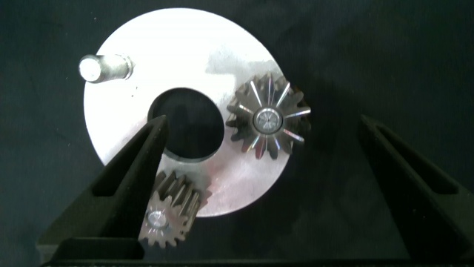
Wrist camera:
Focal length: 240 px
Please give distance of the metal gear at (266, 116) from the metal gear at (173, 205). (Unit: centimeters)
7.9
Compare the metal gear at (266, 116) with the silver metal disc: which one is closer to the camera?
metal gear
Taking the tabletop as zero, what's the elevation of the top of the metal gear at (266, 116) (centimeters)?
4.1
